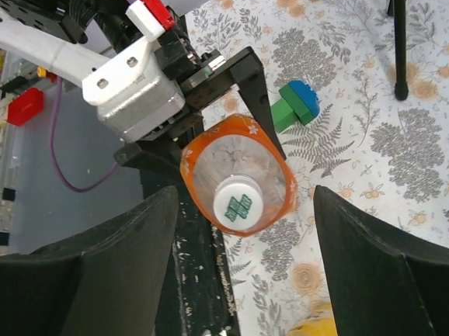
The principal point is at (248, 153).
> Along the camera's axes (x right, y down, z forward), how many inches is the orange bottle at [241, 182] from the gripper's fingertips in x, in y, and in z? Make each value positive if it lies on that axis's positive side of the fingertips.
(-0.1, -0.1, 1.1)
